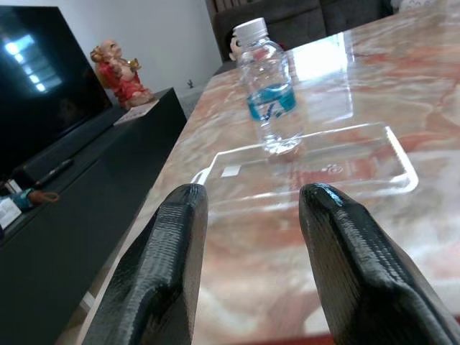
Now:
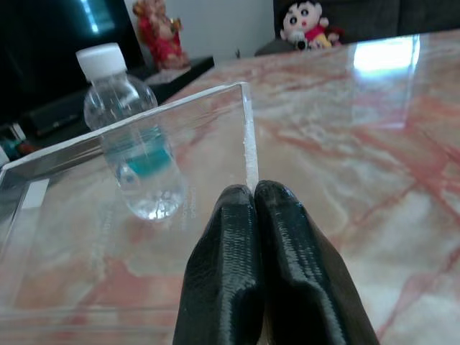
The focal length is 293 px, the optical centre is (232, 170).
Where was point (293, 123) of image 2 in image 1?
[332, 82]
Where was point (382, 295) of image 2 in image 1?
out of view
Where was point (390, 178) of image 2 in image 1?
[438, 81]
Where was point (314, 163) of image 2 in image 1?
[376, 92]
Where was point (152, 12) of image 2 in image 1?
[110, 57]
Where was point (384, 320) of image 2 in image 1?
out of view
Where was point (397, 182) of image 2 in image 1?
[445, 81]
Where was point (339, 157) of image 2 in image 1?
[391, 84]
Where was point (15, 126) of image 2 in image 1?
[10, 181]
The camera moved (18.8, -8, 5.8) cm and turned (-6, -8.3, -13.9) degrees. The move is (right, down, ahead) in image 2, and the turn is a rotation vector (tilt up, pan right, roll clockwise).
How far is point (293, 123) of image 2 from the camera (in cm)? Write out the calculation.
Match in image 1: (332, 82)
Lens distortion: small
With the camera's turn undone = (332, 82) rotated by (6, 8.3, 13.9) degrees = (411, 75)
Shift in x = 411 - 293 = 118 px
Pixels from centre = 411 - 232 = 179 px
Depth = (focal length × move right - pixels from centre × move ahead) / shift = (293 × 18.8 - 179 × 5.8) / 118 = (5508.4 - 1038.2) / 118 = 4470.2 / 118 = 37.9 cm
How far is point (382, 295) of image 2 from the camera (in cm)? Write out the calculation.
Match in image 1: out of view, so can't triangulate
Depth by eye ≈ 15.9 cm
